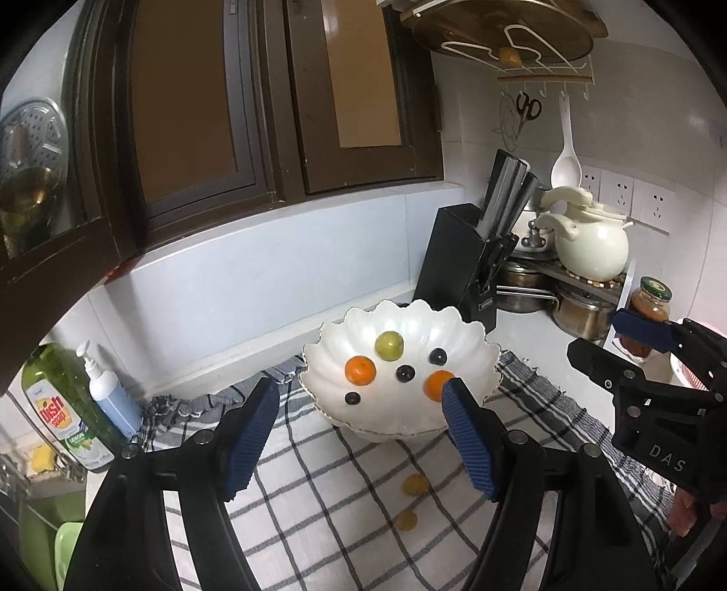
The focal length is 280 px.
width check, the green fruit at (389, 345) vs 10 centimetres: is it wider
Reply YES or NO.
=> NO
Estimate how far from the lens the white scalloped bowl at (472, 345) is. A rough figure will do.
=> That's 42 centimetres.
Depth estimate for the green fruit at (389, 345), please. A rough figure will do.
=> About 44 centimetres from the camera.
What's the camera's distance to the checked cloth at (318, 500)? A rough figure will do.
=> It's roughly 27 centimetres from the lens.
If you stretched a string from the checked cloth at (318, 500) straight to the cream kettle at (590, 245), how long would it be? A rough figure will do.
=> It's about 55 centimetres.
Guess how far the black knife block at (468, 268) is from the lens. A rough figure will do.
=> Maybe 42 centimetres.
